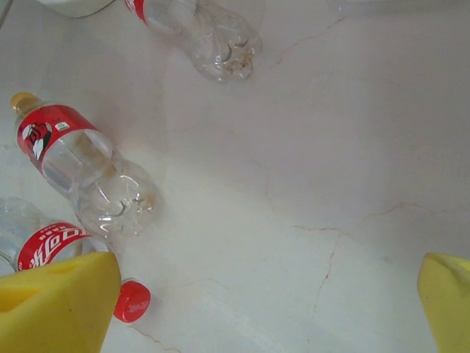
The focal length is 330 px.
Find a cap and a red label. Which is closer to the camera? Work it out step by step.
Cap: at (134, 300), depth ≈ 26.6 cm
Red label: at (48, 241), depth ≈ 29.4 cm
Compare the depths: 26.6 < 29.4
Closer: cap
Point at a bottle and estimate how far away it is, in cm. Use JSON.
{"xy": [219, 41], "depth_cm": 27.5}
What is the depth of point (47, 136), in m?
0.314
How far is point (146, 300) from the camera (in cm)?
27.6
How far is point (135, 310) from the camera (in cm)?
26.8
